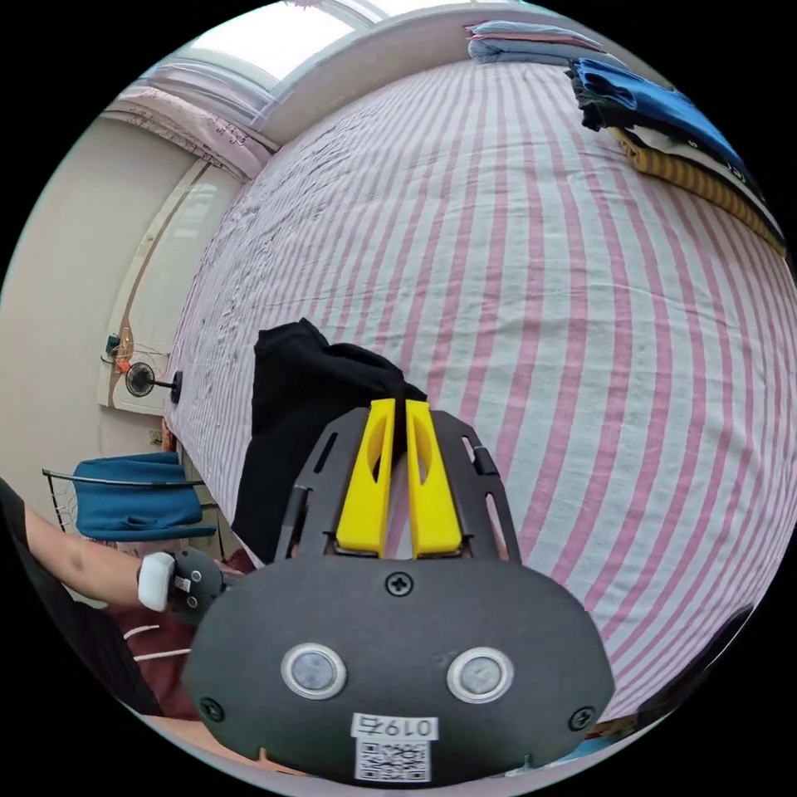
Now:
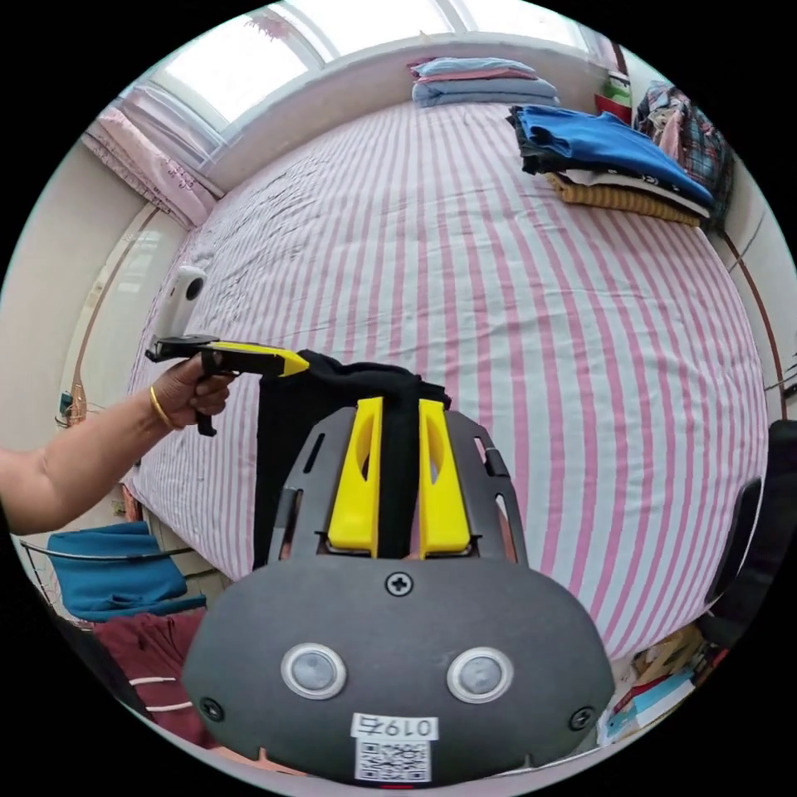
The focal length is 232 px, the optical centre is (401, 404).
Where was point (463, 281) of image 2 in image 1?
[479, 252]
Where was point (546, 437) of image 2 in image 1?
[529, 493]
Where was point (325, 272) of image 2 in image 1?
[339, 234]
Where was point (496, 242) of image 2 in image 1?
[535, 205]
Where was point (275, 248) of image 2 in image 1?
[305, 206]
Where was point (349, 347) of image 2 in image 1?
[342, 323]
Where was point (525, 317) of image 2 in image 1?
[551, 315]
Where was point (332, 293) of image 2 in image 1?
[340, 258]
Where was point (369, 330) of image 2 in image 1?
[364, 306]
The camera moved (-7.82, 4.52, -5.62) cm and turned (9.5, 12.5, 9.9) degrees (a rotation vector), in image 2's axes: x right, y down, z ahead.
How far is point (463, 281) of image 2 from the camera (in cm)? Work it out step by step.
In image 1: (479, 252)
Lens distortion: too large to triangulate
Depth by eye: about 29.0 cm
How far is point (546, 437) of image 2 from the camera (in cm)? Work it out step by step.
In image 1: (529, 493)
Lens distortion: too large to triangulate
Depth by eye: about 22.0 cm
